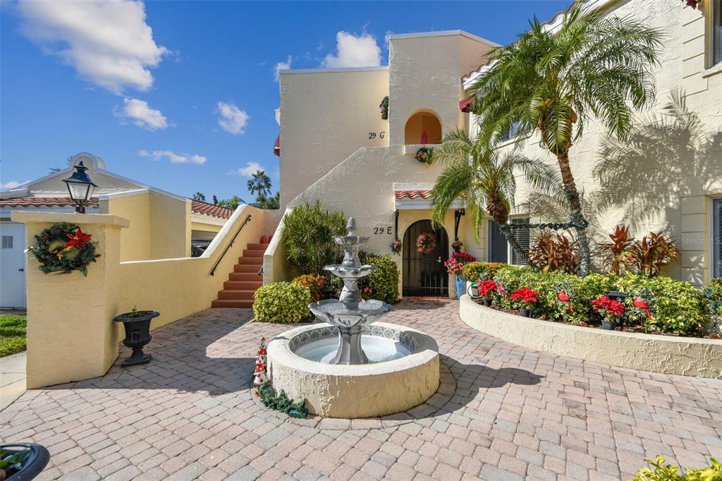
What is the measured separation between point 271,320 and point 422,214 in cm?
630

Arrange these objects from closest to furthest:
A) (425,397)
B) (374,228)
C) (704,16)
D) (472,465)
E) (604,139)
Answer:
(472,465), (425,397), (704,16), (604,139), (374,228)

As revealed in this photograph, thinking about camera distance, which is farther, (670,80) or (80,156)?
(80,156)

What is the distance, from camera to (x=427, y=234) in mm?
11234

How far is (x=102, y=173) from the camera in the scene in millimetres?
12367

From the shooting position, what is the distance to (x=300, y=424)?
3.75 m

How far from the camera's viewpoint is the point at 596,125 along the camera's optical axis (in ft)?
27.0

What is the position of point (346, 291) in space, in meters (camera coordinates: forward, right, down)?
(4.93, -0.23, 0.80)

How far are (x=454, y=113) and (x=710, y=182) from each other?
8126 millimetres

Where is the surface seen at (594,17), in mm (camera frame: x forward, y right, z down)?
(6570, 4904, -4682)

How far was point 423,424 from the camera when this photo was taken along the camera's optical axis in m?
3.73

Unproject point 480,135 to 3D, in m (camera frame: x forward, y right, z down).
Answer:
(7.51, 2.87, -2.53)

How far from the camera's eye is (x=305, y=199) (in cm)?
1196

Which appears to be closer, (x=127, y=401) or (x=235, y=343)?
(x=127, y=401)

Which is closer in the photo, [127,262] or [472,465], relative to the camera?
[472,465]

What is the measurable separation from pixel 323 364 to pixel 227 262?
7.95 m

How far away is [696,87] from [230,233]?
1290 centimetres

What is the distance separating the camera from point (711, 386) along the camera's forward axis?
4742 mm

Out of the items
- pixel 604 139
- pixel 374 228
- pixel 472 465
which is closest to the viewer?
pixel 472 465

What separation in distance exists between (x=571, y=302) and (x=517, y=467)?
4.33 meters

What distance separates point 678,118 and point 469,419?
8.05 metres

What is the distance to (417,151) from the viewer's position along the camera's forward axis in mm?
11836

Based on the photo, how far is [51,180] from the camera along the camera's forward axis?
41.4 feet
